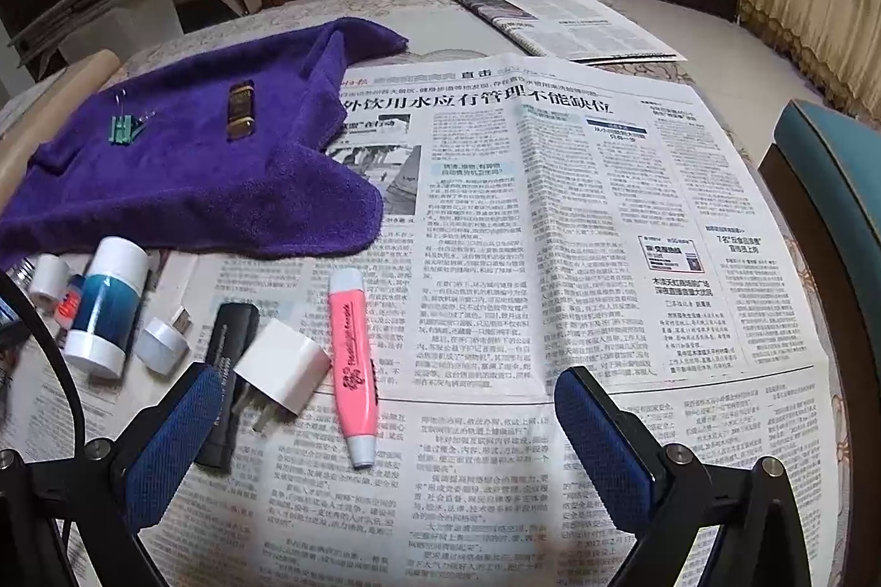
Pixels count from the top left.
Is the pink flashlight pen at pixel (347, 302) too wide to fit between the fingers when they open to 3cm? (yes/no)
No.
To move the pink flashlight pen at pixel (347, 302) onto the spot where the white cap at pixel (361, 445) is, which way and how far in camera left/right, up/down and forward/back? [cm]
Right 0.8cm, then down 5.2cm, then back 3.3cm.
